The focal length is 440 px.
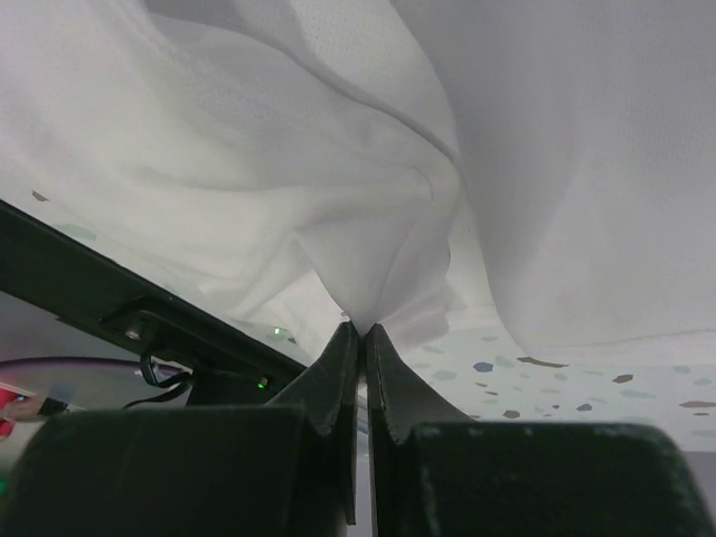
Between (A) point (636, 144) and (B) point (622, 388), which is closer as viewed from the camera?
(A) point (636, 144)

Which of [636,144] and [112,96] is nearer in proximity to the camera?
[636,144]

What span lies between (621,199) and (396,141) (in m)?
0.07

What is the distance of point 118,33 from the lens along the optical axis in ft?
0.38

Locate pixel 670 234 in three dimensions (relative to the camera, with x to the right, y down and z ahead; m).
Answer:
(0.099, -0.013, 0.142)

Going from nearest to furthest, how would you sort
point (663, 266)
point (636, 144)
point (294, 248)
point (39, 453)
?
point (39, 453) < point (636, 144) < point (663, 266) < point (294, 248)

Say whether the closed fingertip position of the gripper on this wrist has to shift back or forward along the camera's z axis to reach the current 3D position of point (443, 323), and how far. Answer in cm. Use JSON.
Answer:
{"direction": "forward", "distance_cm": 5.9}

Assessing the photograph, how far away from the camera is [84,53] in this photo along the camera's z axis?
0.12 metres

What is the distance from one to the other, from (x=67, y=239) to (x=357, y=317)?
0.17 meters

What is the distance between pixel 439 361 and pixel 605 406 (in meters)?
0.12

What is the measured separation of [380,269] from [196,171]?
0.08 metres

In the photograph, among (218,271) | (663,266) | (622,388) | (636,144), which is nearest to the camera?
(636,144)

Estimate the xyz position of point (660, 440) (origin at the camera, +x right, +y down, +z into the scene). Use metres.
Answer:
(0.022, 0.012, 0.032)

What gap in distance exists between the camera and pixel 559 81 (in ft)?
0.34

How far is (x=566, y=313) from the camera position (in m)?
0.19

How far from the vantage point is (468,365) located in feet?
0.87

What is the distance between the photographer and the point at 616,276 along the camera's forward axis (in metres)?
0.17

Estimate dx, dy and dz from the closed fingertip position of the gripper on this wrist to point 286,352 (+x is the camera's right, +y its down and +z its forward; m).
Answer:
(-0.054, 0.036, 0.156)

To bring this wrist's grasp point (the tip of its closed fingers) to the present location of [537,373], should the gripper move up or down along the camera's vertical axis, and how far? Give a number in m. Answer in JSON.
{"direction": "down", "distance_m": 0.039}

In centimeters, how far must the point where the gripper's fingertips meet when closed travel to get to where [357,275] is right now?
1.9

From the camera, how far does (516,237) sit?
0.532 ft

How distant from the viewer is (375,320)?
0.481 feet

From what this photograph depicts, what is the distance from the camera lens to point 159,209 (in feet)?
0.62

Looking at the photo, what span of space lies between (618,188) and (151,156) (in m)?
0.16

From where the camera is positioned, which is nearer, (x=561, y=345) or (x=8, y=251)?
(x=561, y=345)

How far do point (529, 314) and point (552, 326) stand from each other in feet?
0.04

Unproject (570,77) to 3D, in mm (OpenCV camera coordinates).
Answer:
(48, -47, 104)
